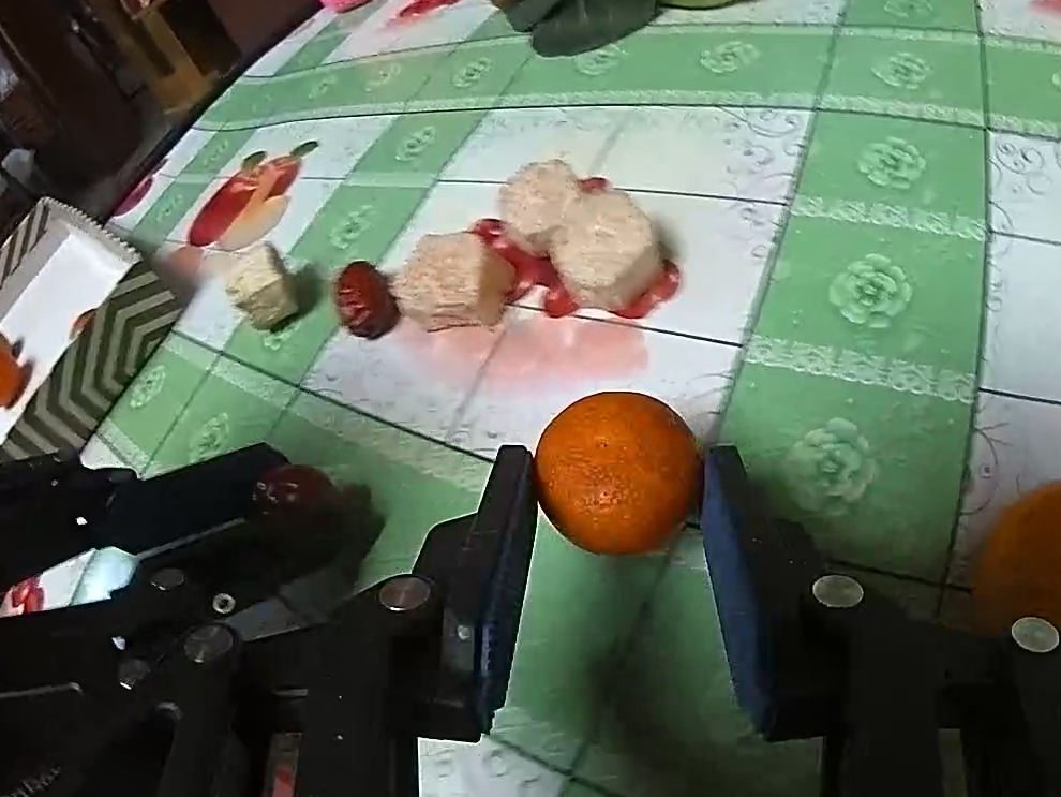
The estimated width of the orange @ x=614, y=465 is 29 mm.
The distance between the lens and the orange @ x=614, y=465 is 109 mm.
